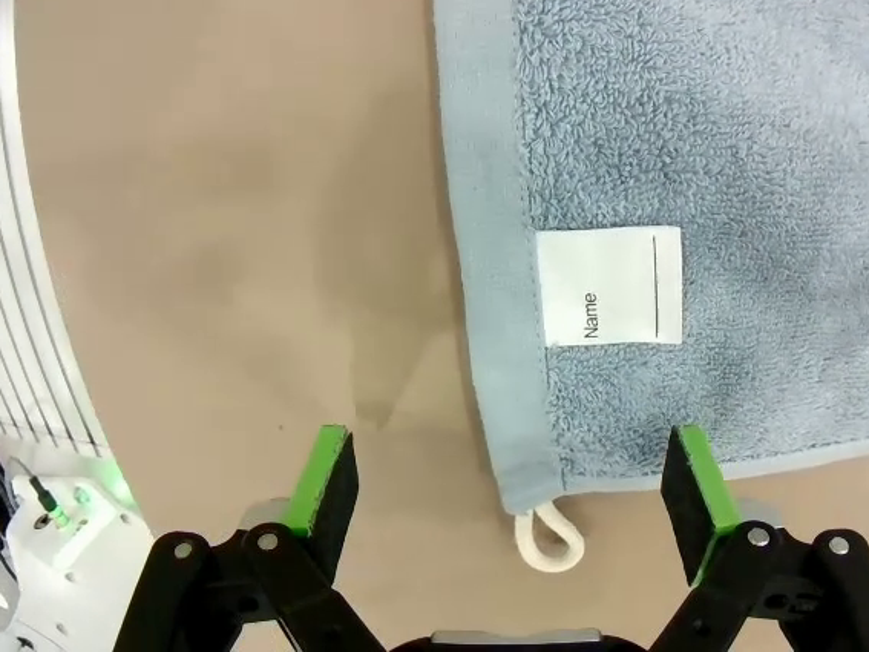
Grasp planning: width of the white label at 610,283? Tell me briefly.
3.5 centimetres

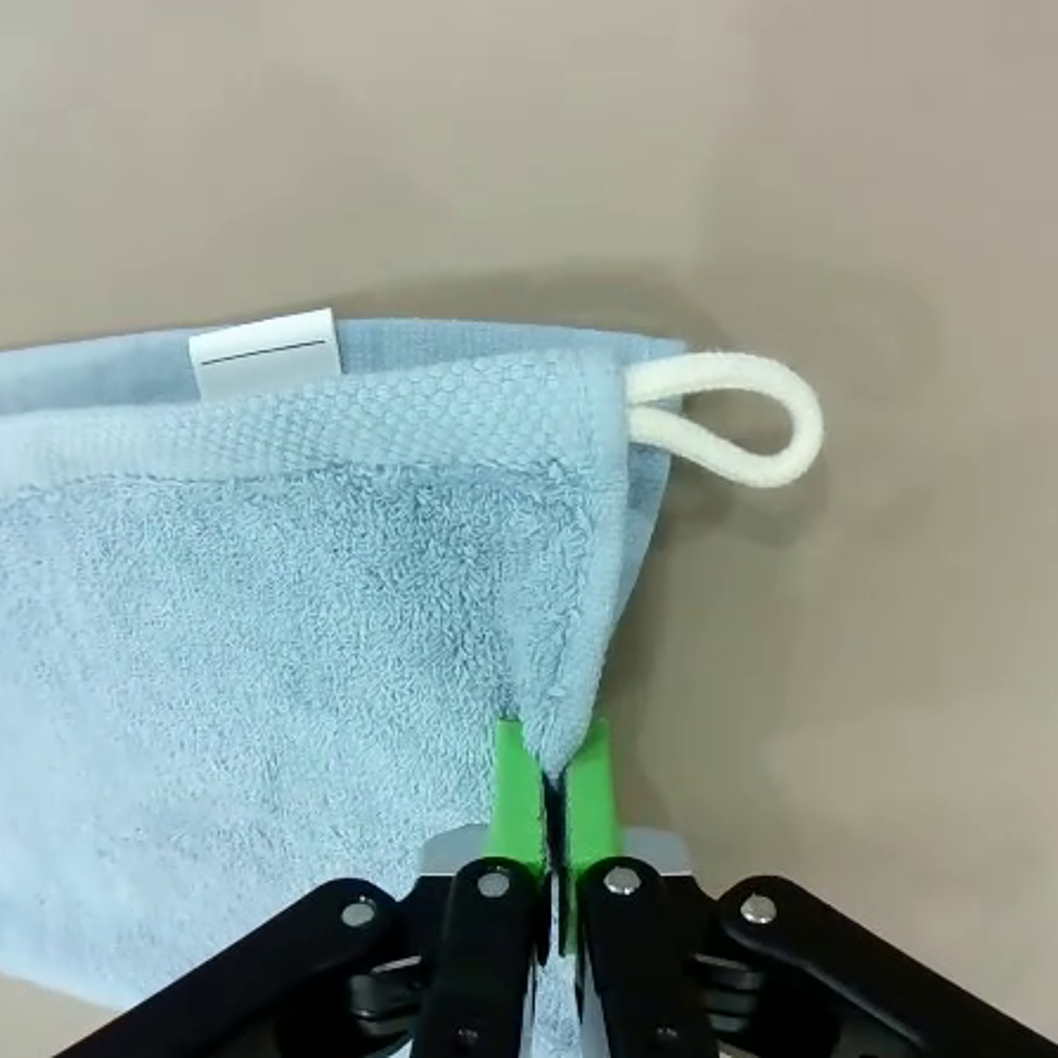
Grasp planning: width of the white strip at 699,372? Tell me briefly.
1.9 centimetres

